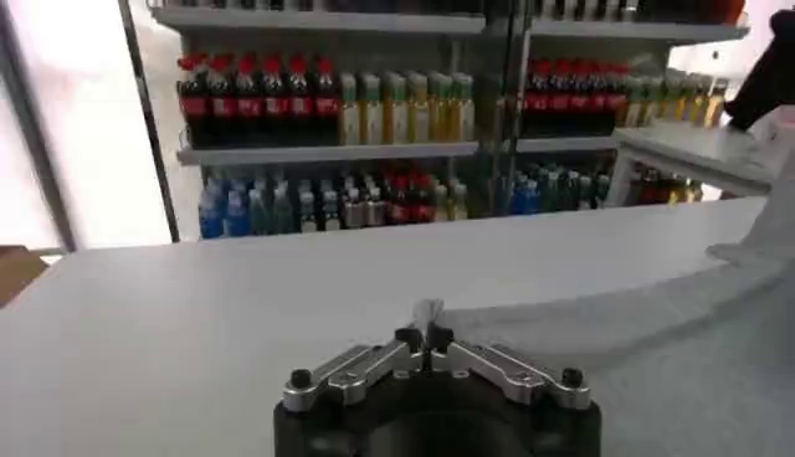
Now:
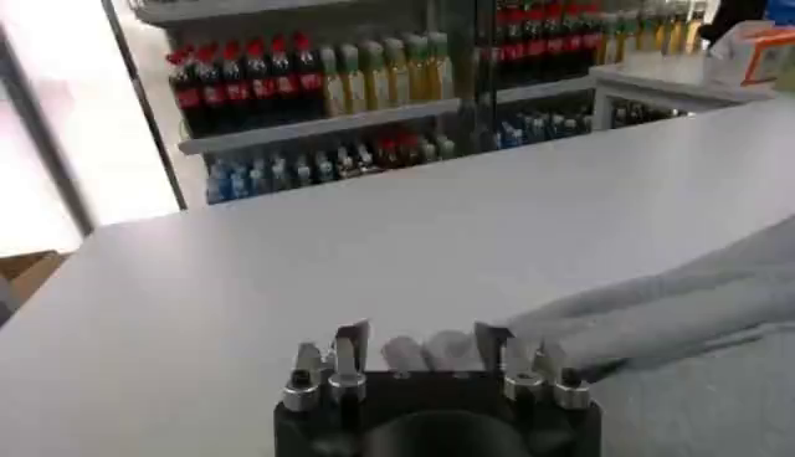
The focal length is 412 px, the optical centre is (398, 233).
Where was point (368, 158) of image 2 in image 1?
[376, 192]
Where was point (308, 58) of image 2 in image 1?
[327, 82]
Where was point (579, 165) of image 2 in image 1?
[637, 245]
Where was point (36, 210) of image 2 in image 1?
[10, 200]
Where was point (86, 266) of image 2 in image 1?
[38, 308]
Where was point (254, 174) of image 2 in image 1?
[253, 194]
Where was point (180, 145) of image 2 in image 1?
[178, 154]
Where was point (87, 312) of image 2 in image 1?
[22, 386]
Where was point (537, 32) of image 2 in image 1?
[562, 87]
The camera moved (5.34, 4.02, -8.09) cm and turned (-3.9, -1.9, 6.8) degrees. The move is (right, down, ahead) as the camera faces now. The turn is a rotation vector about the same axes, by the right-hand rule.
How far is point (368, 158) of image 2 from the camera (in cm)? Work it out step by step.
Match in image 1: (376, 192)
Lens distortion: small
Without the rotation = (376, 192) rotated by (3.9, 1.9, -6.8) degrees = (383, 166)
Disparity in x = 383 − 368 = 15 px
Pixels from centre = 383 − 398 = -15 px
Depth = (focal length × move right − pixels from centre × move ahead) / disparity = (412 × 5.34 − (-15) × (-8.09)) / 15 = (2200.08 − 121.35) / 15 = 2078.73 / 15 = 138.6 cm
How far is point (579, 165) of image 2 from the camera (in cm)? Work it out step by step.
Match in image 1: (637, 245)
Lens distortion: small
Without the rotation = (637, 245) rotated by (3.9, 1.9, -6.8) degrees = (654, 187)
Disparity in x = 654 − 579 = 75 px
Pixels from centre = 654 − 398 = 256 px
Depth = (focal length × move right − pixels from centre × move ahead) / disparity = (412 × 5.34 − 256 × (-8.09)) / 75 = (2200.08 − (-2071.04)) / 75 = 4271.12 / 75 = 56.9 cm
